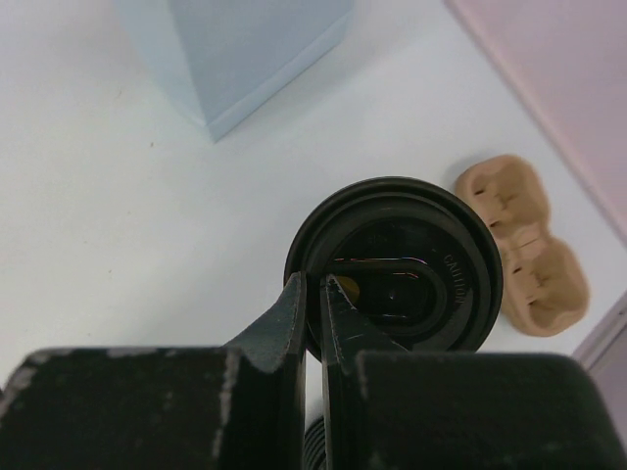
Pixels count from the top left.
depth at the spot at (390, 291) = 15 centimetres
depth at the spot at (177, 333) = 40 centimetres
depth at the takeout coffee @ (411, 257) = 15 centimetres
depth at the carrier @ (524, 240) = 44 centimetres
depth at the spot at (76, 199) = 40 centimetres
